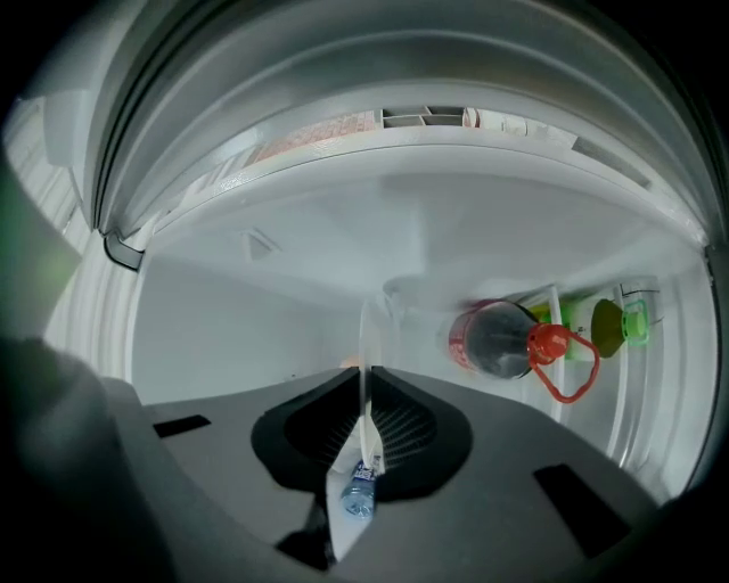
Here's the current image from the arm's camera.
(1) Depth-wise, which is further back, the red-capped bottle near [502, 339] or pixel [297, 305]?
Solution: Pixel [297, 305]
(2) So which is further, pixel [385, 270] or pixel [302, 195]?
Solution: Pixel [385, 270]
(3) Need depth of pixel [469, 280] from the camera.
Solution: 15.1 cm
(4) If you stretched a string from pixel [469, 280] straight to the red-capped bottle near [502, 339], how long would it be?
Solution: 8.2 cm
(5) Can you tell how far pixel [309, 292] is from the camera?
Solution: 22.0 cm
